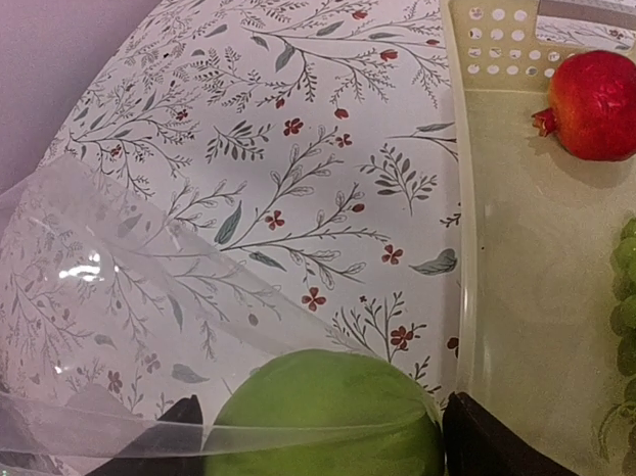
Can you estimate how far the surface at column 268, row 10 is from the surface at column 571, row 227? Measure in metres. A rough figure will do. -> around 0.37 meters
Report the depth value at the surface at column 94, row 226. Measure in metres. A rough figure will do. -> around 0.30 meters
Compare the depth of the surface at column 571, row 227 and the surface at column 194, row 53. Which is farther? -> the surface at column 194, row 53
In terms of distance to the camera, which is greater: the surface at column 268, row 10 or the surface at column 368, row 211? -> the surface at column 268, row 10
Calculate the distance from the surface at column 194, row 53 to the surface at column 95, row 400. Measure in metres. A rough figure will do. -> around 0.37 meters
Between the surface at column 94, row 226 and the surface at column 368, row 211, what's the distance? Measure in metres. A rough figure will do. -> around 0.26 meters
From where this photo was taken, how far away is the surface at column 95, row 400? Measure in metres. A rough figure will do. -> around 0.23 meters
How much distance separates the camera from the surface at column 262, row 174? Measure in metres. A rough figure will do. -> around 0.26 meters
